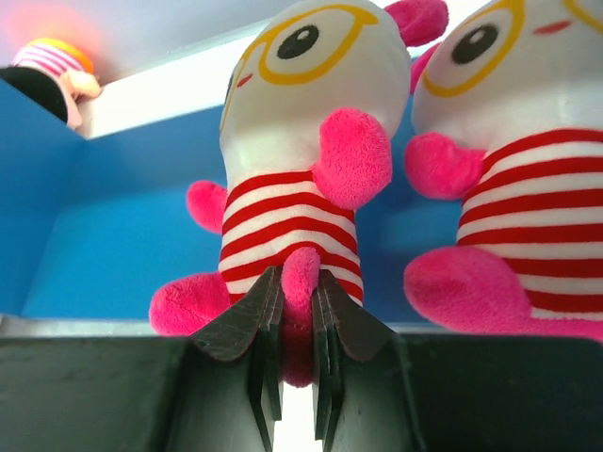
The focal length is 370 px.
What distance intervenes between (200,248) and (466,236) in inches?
7.68

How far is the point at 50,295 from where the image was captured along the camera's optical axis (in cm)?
33.0

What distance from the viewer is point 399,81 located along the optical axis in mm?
164

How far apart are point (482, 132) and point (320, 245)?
93 millimetres

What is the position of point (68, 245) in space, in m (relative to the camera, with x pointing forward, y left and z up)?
(0.350, 0.220, -0.020)

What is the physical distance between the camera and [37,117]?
1.202 feet

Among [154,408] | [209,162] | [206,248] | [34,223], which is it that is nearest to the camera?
[154,408]

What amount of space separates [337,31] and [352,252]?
99 mm

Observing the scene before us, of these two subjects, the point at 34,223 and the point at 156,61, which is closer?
the point at 34,223

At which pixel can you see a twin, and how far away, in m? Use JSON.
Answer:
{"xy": [528, 141], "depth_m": 0.150}

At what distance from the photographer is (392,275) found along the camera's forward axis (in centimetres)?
22.2

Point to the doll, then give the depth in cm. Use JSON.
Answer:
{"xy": [293, 160], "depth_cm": 16.2}

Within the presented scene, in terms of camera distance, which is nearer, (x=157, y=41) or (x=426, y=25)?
(x=426, y=25)

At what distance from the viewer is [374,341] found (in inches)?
2.93

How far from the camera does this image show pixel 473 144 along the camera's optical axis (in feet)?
0.564

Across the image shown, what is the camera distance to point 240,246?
0.161 metres

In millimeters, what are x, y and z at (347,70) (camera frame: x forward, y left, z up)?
(158, -20, 66)

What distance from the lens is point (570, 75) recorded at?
14.6 cm

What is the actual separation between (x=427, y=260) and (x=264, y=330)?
9.3 centimetres
